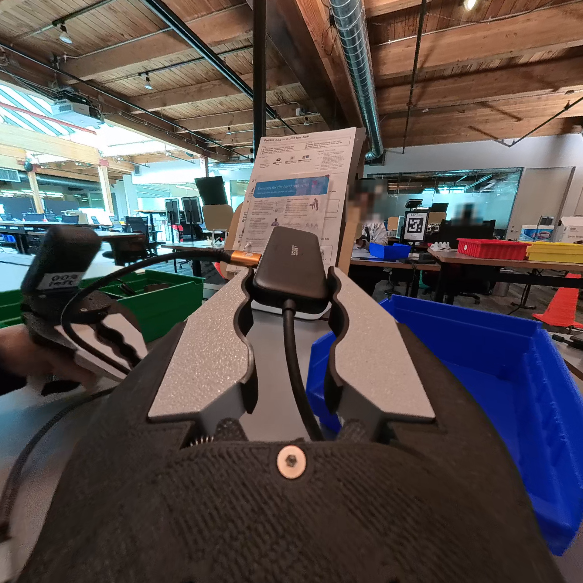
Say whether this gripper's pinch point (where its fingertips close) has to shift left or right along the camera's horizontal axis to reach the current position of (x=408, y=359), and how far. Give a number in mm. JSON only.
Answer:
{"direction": "right", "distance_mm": 37}

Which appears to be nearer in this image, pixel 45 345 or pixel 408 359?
pixel 408 359

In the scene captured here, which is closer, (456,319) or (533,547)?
(533,547)

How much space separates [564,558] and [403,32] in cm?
499.7

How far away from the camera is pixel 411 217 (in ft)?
8.262

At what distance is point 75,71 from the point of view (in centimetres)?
403.6

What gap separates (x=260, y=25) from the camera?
2.860 ft

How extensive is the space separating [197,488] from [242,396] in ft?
0.087

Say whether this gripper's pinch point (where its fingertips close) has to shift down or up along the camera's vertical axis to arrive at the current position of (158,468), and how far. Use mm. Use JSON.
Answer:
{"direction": "down", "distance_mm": 50}

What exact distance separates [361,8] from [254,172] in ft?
8.406

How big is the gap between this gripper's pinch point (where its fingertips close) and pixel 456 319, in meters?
0.390

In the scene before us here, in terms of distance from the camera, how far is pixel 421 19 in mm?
2405

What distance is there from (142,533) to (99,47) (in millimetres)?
6021

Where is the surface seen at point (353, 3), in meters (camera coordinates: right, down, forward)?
(0.503, -2.323, 1.971)

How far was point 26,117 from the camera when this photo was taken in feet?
15.323

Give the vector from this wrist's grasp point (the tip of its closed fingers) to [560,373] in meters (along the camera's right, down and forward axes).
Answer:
(0.260, 0.093, 0.085)

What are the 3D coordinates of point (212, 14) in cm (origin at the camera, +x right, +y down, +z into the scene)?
(-99.2, -345.7, 305.5)

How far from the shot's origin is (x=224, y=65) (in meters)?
3.391

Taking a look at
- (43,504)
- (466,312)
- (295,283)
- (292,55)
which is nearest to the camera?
(295,283)

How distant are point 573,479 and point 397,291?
145.04 inches

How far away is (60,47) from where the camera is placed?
147.37 inches

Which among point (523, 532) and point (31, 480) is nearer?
point (523, 532)

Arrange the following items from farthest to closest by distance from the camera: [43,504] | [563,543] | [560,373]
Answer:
[560,373]
[43,504]
[563,543]

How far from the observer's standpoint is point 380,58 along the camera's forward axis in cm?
353.5

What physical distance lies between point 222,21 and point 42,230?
3688mm

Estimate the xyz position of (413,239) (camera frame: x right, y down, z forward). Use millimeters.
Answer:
(1262, -536, 2533)

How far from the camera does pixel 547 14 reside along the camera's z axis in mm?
2865
